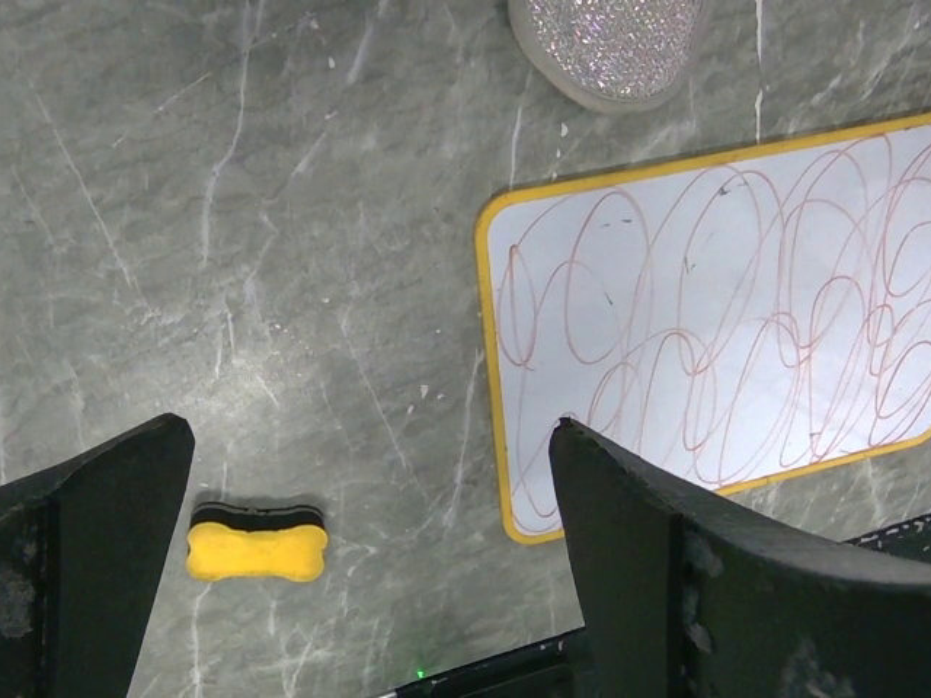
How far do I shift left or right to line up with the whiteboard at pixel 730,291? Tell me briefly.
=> Something like 18.9 centimetres to the right.
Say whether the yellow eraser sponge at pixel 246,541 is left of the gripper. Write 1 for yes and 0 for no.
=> 1
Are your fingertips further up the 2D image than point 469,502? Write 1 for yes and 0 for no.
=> 1.
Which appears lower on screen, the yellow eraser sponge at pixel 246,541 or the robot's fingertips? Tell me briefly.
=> In the 2D image, the yellow eraser sponge at pixel 246,541 appears lower than the robot's fingertips.
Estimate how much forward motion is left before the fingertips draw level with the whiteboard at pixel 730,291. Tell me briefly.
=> Something like 16.2 centimetres.
